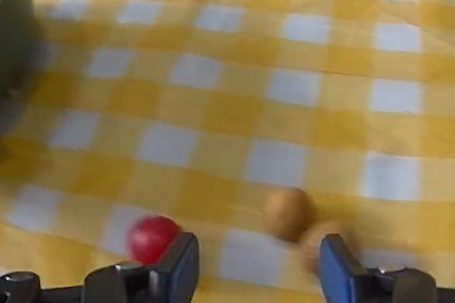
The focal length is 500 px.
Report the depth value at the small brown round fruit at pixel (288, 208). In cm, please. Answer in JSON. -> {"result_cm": 23.5}
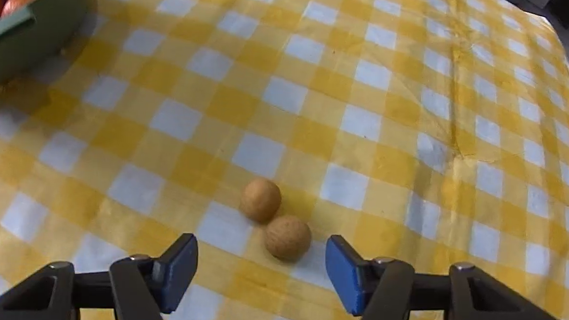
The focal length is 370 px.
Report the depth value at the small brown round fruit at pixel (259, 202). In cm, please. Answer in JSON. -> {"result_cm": 21.5}
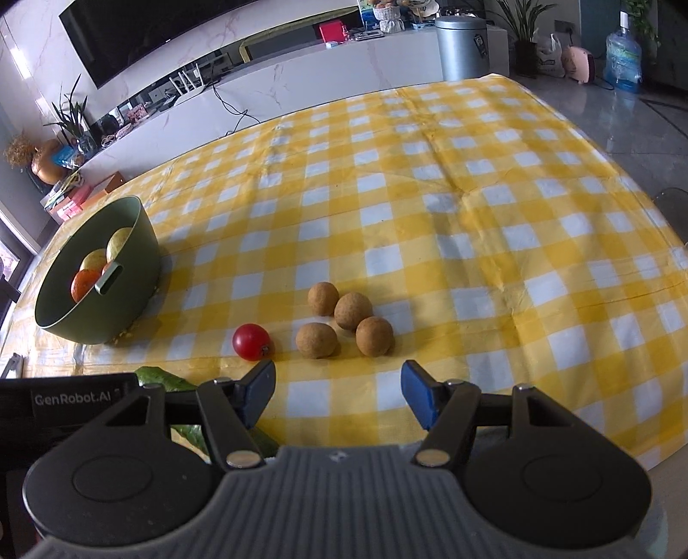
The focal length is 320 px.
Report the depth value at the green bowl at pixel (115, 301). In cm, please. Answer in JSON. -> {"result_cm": 26.0}
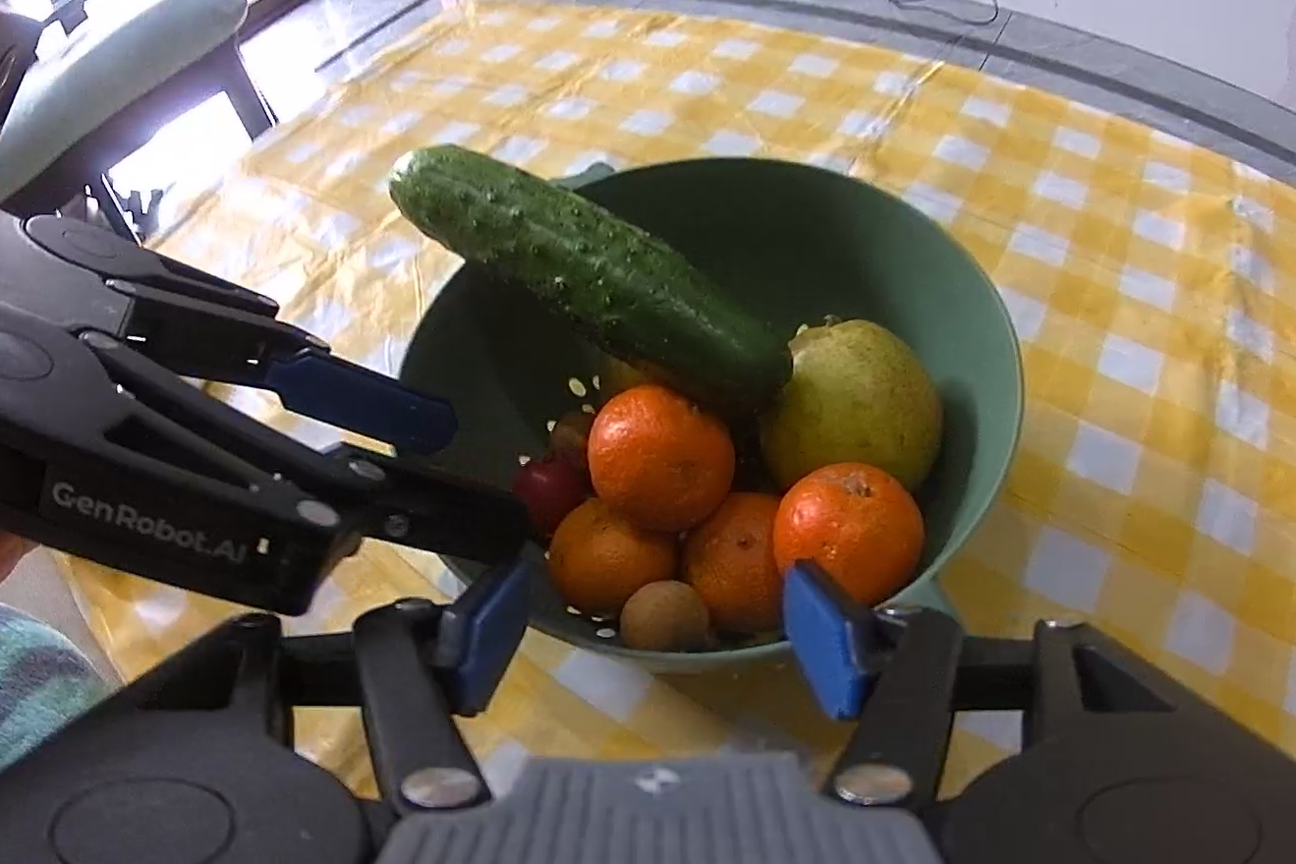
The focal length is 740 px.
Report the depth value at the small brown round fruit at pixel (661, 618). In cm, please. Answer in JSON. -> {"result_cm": 21.6}
